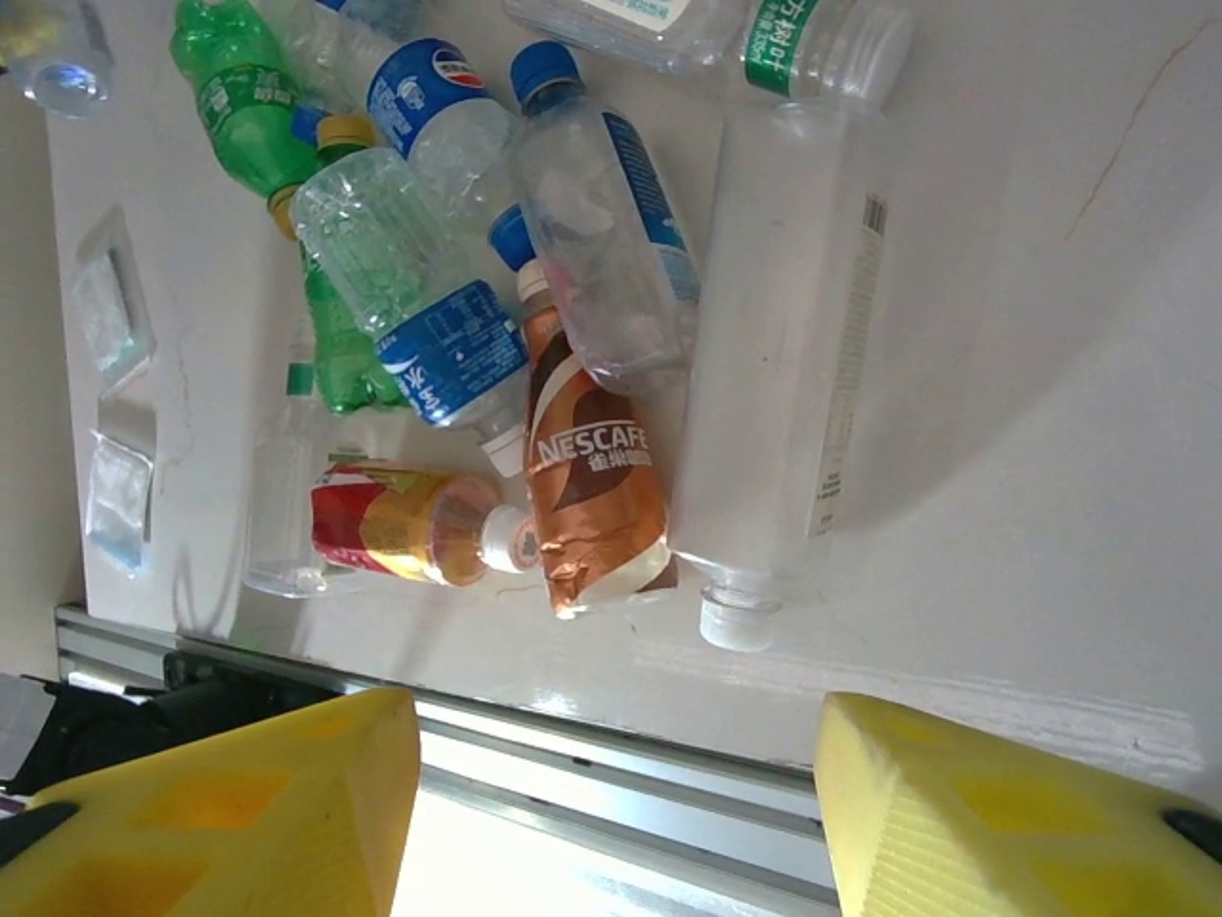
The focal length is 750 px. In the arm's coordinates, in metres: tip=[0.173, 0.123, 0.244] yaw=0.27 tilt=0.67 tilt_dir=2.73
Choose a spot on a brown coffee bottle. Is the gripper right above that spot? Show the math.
Brown coffee bottle: at (596, 478)
Spot straight below the gripper: (931, 515)
Error right in the image ≈ -0.122 m
Error up in the image ≈ 0.012 m
Image right, in the arm's axes = (cos(yaw), sin(yaw)) = (cos(0.27), sin(0.27)) = (0.964, 0.267)
Image up, in the arm's axes = (-sin(yaw), cos(yaw)) = (-0.267, 0.964)
Move = error right × image right + error up × image up = -0.122 × (0.964, 0.267) + 0.012 × (-0.267, 0.964) = (-0.121, -0.021) m
Goal = tip + move = (0.173, 0.123) + (-0.121, -0.021) = (0.052, 0.102) m
Length of the move = √((-0.121)² + (-0.021)²) = 0.123 m
Lined up (within 0.02 m)? 0.123 ≥ 0.02, so no
